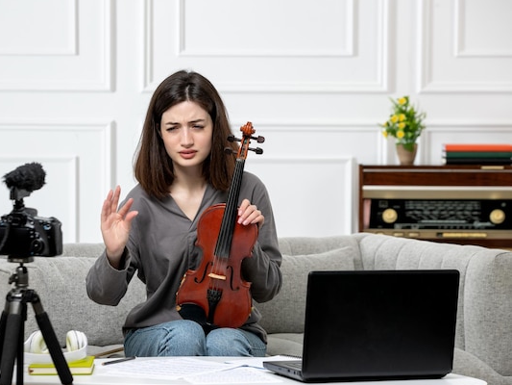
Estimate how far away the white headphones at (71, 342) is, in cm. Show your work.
Edge pixels: (24, 343), (88, 342)
True span ≈ 15.5 cm
Span in pixels = √((88 - 24)² + (343 - 342)²) = 64 px
Focal length ≈ 1730 px
Distance from the camera = focal length · true span / span in pixels = 1730 · 15.5 / 64 = 419.0 cm
